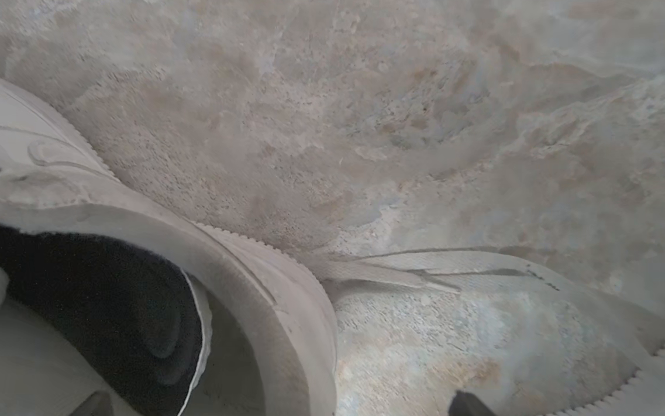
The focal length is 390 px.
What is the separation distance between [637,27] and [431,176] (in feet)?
0.421

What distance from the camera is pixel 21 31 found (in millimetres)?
210

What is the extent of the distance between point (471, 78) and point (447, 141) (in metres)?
0.034

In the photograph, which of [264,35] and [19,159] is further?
[264,35]

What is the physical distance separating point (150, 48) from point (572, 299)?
0.261m

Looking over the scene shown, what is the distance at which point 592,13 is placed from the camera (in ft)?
0.734

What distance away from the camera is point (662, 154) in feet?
0.743

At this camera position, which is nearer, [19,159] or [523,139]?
[19,159]

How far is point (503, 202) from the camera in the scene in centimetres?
22.2

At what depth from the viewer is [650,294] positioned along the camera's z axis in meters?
0.226

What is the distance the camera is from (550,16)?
22.2 centimetres

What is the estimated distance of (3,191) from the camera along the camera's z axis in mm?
101

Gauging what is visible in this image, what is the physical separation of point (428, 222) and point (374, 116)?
0.199 ft

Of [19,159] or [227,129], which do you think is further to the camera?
[227,129]

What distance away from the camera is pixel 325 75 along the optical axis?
21.6 cm

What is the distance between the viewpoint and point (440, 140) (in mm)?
220

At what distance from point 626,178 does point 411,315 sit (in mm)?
128

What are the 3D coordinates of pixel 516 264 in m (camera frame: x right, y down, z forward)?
(0.093, 0.027, 0.222)

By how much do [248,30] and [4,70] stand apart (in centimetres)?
15.1

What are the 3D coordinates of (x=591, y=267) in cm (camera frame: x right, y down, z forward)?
(13.0, 2.7, 22.4)

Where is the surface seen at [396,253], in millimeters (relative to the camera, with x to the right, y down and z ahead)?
(32, 22, 218)
